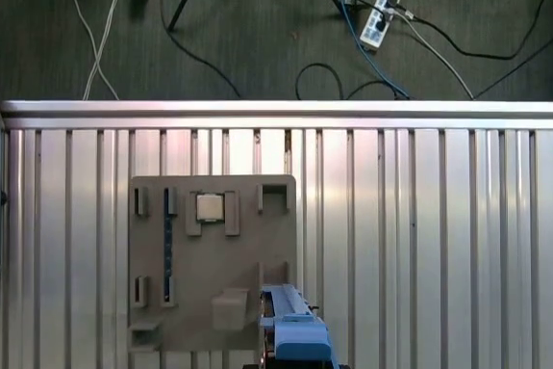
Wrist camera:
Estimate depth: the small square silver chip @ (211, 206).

about 46.9 cm

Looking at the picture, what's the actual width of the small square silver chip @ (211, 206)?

about 3.3 cm

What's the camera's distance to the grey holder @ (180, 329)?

about 47.4 cm

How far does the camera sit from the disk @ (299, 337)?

about 12.7 cm

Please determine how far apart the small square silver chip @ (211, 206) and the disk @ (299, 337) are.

about 35.8 cm

